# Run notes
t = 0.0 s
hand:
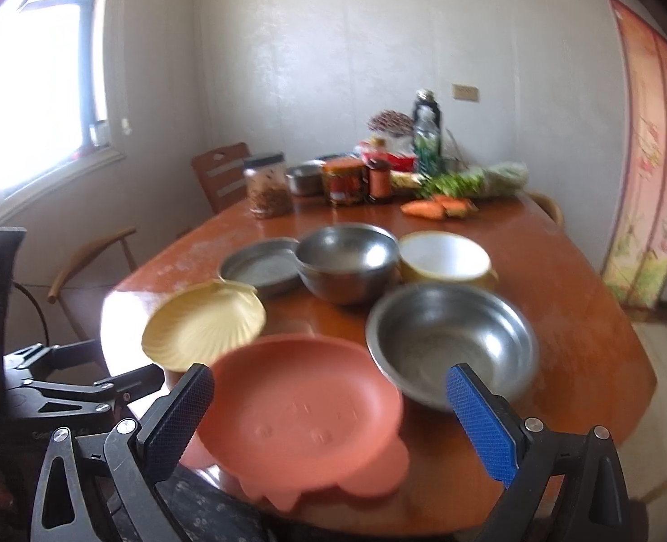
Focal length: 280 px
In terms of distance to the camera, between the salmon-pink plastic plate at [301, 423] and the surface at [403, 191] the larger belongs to the surface at [403, 191].
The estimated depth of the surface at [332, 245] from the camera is 0.343 m.
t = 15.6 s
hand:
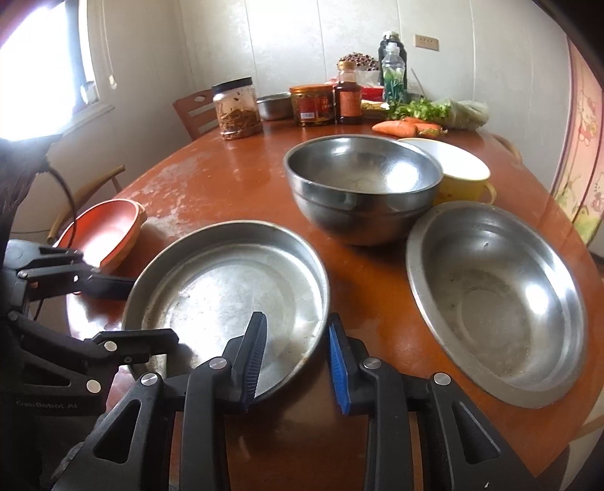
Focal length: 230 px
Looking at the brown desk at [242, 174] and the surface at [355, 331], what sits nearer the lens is the surface at [355, 331].
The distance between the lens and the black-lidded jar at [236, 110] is 0.407 m.
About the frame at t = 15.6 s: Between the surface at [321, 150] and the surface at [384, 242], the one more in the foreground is the surface at [384, 242].
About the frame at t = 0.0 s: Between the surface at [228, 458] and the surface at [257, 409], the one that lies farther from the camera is the surface at [257, 409].
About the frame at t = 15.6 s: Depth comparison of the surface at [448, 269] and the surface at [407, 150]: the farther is the surface at [407, 150].
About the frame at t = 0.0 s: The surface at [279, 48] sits 1.063 m from the camera.
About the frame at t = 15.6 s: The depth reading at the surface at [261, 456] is 0.082 m.
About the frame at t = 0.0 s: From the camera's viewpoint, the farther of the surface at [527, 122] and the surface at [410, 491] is the surface at [527, 122].
